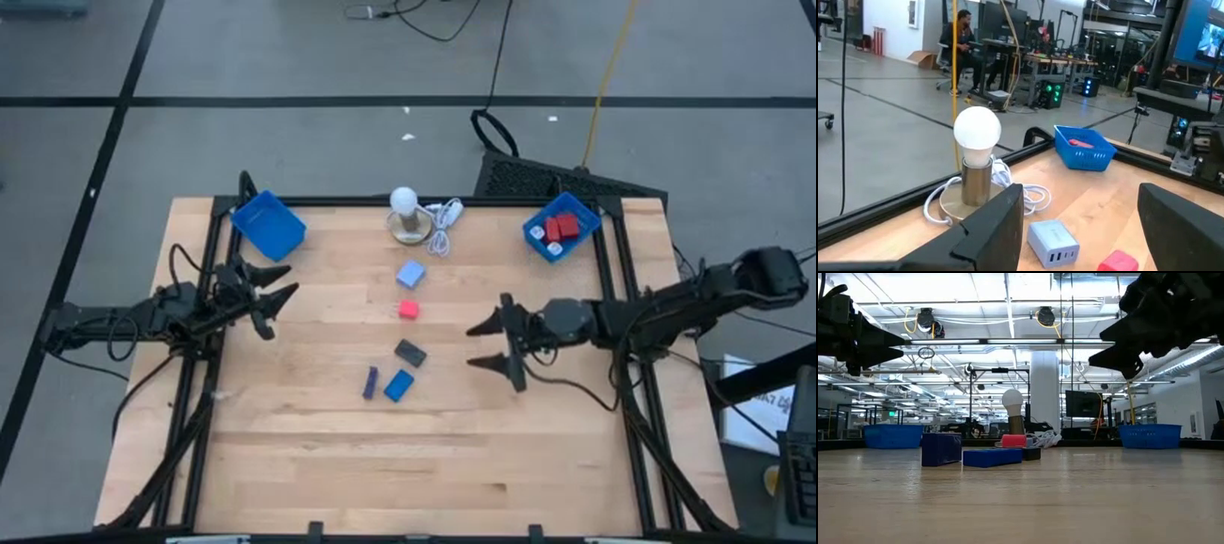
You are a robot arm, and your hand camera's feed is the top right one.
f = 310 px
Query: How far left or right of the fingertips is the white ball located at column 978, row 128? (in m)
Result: The lateral offset of the white ball located at column 978, row 128 from the gripper fingertips is 0.102 m to the left.
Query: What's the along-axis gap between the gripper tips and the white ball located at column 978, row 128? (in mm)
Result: The approach depth from the fingertips to the white ball located at column 978, row 128 is about 263 mm.
